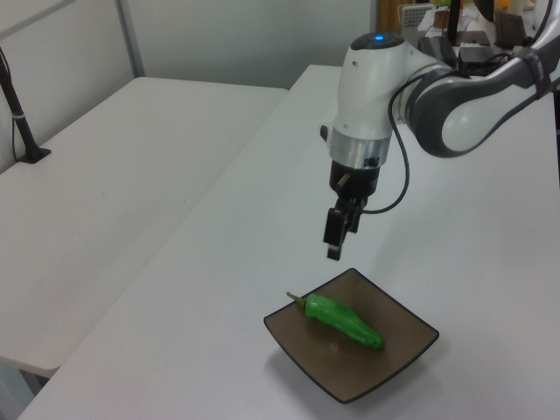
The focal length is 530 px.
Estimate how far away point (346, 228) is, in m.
0.832
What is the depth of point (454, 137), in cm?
66.6
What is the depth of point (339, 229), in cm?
80.2
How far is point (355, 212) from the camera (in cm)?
83.3
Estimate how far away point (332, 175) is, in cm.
81.3
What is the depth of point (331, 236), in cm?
83.1
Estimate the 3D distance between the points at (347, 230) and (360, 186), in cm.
7.7
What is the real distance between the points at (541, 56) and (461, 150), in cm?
14.6
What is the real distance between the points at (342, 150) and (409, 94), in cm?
12.0
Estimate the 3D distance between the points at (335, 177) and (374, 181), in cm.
5.8
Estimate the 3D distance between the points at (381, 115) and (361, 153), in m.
0.061
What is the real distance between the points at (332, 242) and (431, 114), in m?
0.252
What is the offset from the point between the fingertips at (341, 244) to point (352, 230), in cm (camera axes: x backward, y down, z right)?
-3.1, -2.3, 2.2
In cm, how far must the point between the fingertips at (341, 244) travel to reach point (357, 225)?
4.8
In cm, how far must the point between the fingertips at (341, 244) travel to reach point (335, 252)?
6.1
